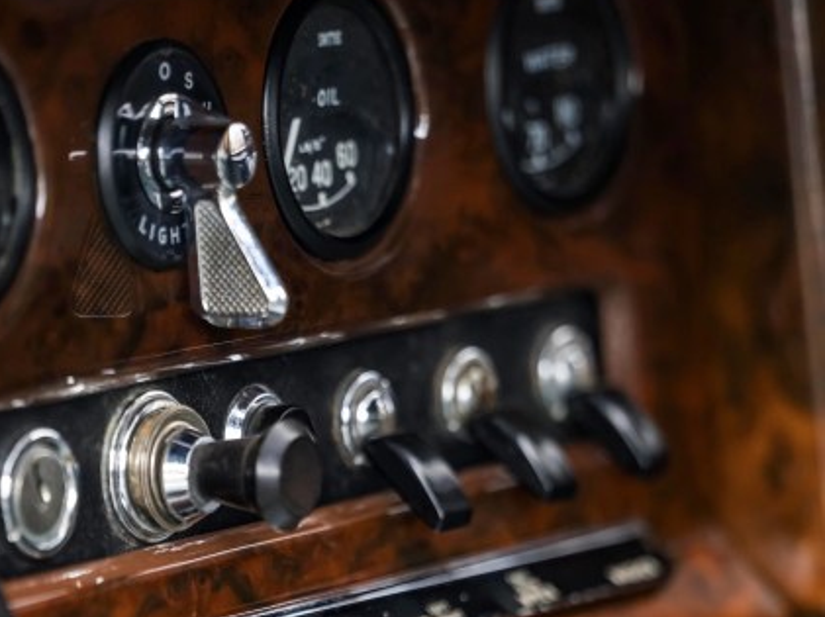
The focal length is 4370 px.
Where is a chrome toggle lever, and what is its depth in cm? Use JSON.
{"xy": [212, 210], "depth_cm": 86.0}
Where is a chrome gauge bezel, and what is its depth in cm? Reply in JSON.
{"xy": [402, 112], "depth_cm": 90.7}
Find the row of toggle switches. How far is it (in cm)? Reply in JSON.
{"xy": [138, 502], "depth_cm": 85.7}
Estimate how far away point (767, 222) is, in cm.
96.2
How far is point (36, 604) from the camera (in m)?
0.83
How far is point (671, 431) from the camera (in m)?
0.97
